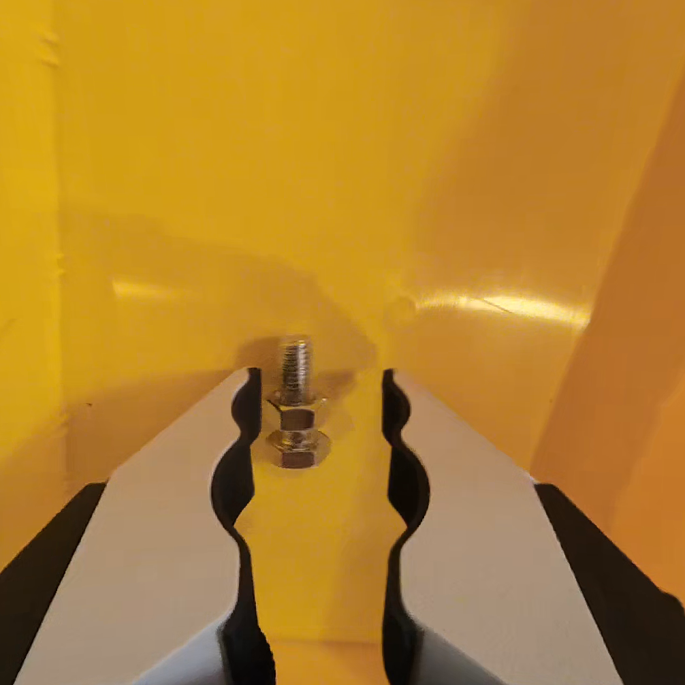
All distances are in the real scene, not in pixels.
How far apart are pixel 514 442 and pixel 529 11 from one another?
11.5 centimetres

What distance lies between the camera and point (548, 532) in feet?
0.269

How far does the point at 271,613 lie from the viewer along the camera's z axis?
0.623 ft

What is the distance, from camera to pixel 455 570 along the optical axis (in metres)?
0.075

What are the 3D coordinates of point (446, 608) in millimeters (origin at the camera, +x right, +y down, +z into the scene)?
(14, 36, 69)

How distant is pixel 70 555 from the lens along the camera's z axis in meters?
0.076

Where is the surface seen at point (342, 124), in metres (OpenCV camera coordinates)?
(-0.001, -0.051, 0.144)

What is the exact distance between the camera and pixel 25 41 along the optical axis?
0.396 feet

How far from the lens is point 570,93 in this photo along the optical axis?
0.486ft

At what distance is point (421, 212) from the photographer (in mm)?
153

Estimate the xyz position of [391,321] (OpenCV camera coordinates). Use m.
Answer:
(0.014, -0.004, 0.161)

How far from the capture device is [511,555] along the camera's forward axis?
0.077 m

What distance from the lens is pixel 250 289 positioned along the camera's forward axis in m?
0.153
